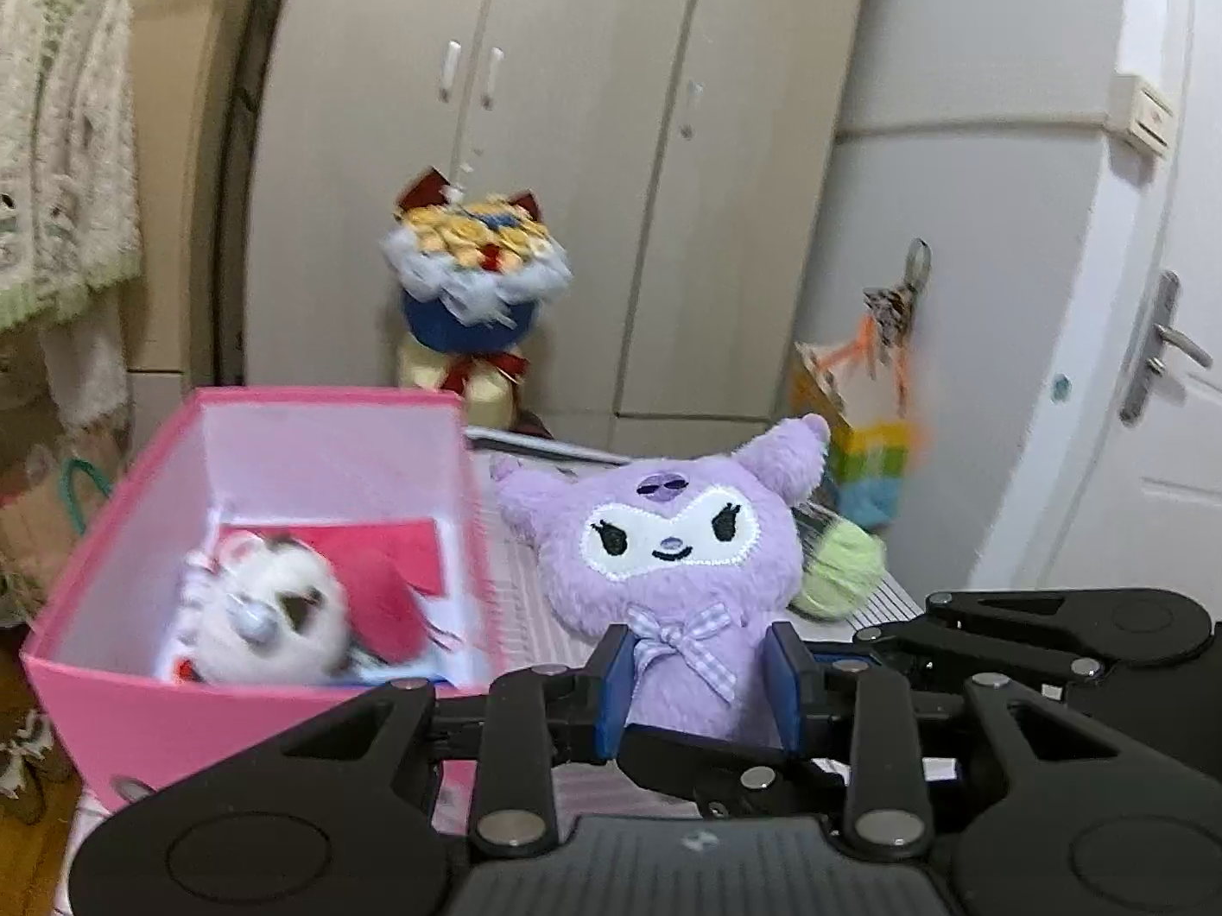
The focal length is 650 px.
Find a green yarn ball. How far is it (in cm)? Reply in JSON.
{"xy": [845, 571], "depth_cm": 46.9}
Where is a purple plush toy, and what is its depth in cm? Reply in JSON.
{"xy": [686, 552], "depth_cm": 17.2}
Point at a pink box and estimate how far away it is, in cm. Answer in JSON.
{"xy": [245, 454], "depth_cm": 39.6}
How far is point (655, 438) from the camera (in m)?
1.32
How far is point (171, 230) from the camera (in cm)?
82.6
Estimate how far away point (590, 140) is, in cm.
99.0
